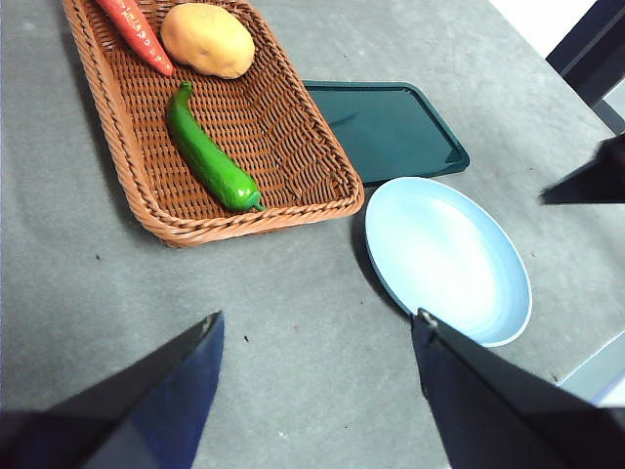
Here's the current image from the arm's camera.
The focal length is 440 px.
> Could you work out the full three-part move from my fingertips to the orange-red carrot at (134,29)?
6.5 inches left, 4.1 inches up, 12.6 inches forward
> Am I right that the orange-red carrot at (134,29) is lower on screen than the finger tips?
no
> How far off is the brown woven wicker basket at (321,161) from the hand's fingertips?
11.6 inches
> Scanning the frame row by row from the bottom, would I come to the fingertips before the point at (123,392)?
no
